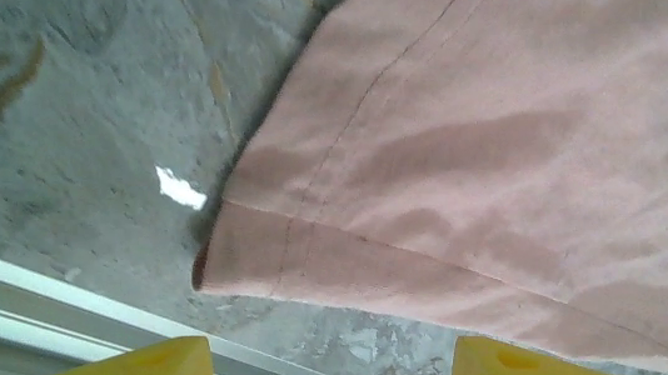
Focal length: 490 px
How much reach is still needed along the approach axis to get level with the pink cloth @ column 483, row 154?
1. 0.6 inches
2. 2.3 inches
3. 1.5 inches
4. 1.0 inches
2.

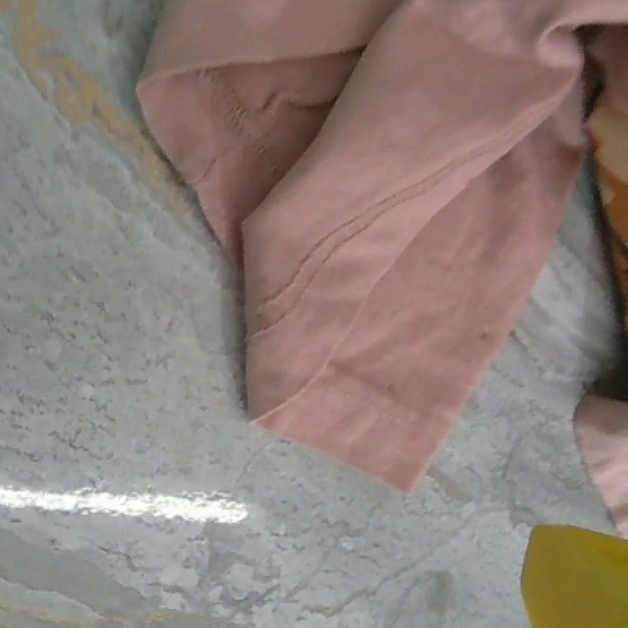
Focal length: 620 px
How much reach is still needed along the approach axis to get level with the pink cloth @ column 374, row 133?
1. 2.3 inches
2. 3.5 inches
2.

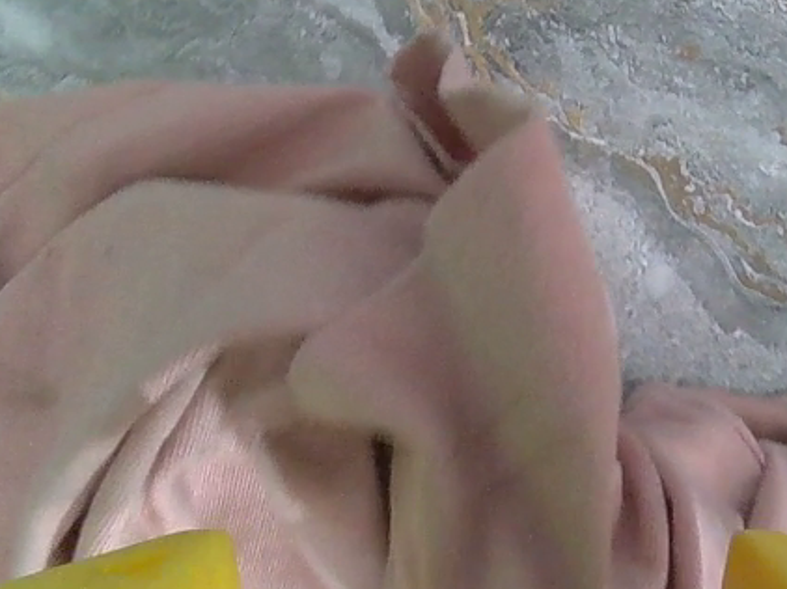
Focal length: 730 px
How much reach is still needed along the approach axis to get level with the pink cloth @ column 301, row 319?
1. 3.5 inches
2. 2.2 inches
2.

